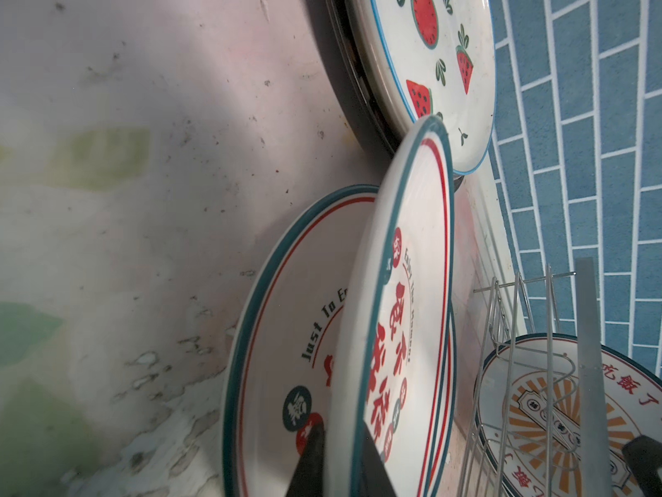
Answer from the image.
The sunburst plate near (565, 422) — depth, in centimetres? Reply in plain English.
The sunburst plate near (565, 422) lies at roughly 25 cm from the camera.
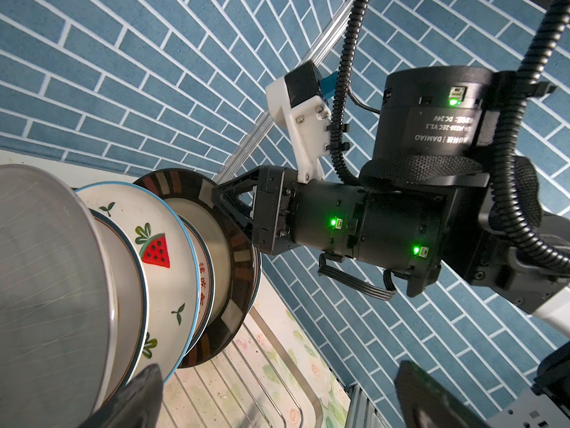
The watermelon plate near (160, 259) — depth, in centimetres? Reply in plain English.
The watermelon plate near (160, 259) lies at roughly 23 cm from the camera.
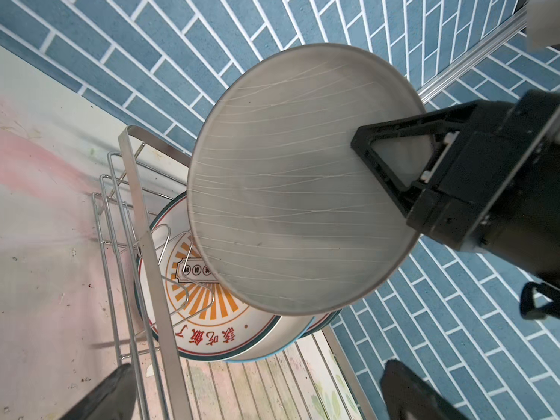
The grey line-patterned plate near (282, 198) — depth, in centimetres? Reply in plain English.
The grey line-patterned plate near (282, 198) lies at roughly 22 cm from the camera.
